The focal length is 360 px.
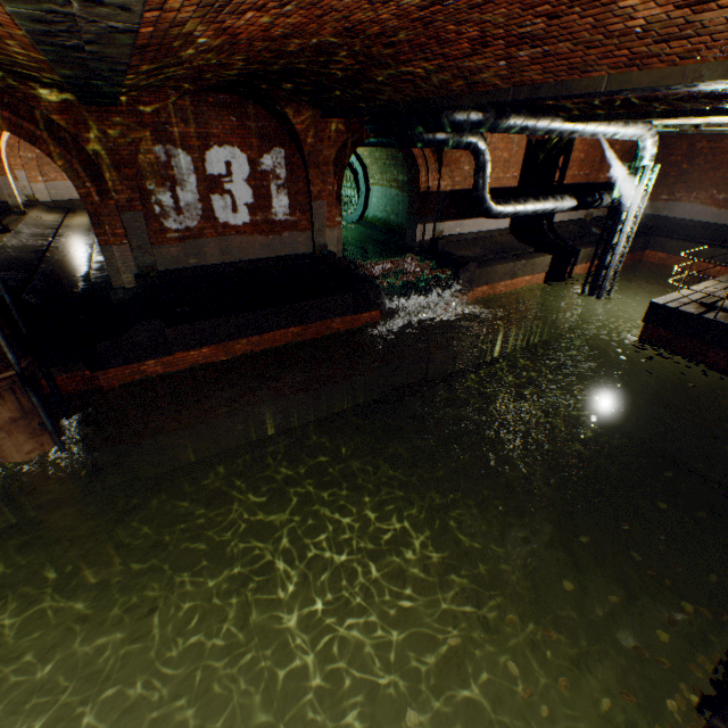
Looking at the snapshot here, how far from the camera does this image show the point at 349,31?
3.82 meters

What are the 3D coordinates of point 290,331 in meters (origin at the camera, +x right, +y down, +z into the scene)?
(-2.08, -0.92, 10.34)

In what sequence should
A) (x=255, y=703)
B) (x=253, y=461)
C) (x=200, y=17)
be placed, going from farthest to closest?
(x=253, y=461), (x=255, y=703), (x=200, y=17)

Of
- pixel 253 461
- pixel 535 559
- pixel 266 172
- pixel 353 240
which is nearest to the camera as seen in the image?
pixel 535 559

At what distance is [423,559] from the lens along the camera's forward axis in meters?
9.31

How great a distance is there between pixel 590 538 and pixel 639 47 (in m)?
10.6

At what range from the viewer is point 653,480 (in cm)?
1096

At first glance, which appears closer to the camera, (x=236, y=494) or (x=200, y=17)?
(x=200, y=17)

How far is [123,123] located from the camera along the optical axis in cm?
766

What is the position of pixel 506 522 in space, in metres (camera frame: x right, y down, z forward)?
(4.05, 4.50, 10.33)

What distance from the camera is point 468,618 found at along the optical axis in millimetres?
8102

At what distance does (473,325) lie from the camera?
14.5 m

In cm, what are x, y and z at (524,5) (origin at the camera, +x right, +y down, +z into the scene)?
(130, -291, 295)

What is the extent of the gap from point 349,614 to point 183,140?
11.9 metres

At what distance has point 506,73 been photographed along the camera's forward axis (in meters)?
4.42

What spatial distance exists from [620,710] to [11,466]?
453 inches

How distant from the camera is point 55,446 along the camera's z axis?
6.81m

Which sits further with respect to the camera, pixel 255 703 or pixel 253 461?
pixel 253 461

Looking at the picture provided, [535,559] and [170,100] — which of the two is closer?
[170,100]

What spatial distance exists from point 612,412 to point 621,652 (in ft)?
24.4

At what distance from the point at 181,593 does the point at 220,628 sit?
4.43 ft

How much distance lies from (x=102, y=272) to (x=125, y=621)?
10.3m

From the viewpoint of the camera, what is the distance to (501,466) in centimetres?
1212
